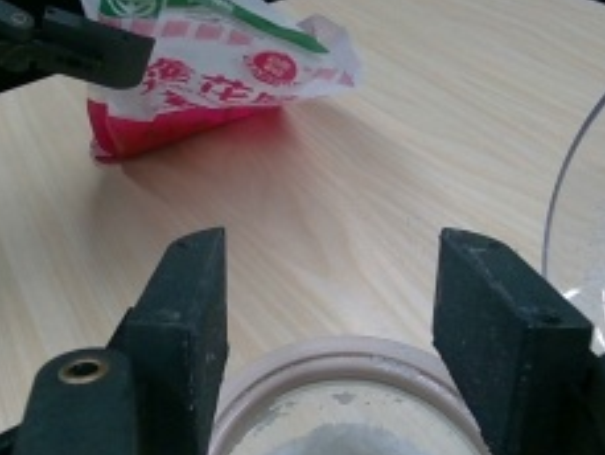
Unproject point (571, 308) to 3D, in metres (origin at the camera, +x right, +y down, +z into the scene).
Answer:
(0.035, 0.010, 0.075)

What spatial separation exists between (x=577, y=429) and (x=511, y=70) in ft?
1.265

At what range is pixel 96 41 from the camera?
0.213m

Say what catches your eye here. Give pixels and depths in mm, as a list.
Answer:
- bag [215,62]: 257 mm

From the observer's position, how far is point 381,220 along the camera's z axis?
0.309 metres

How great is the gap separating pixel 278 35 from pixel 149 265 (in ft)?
0.427

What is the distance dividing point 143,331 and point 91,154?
32.5cm

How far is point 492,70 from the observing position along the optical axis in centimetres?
41.6

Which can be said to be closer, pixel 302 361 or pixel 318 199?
pixel 302 361

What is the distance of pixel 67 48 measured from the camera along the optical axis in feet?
0.692

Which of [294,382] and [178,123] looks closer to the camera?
[294,382]

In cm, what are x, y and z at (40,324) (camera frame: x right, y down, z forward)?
(-12.5, 4.6, 26.9)

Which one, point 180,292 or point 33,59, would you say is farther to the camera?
point 33,59

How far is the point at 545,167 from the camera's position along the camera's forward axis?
0.334 metres

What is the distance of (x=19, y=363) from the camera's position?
0.253 m

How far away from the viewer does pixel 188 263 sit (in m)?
0.087

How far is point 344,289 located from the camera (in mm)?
276

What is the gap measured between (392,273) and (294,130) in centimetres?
13.4
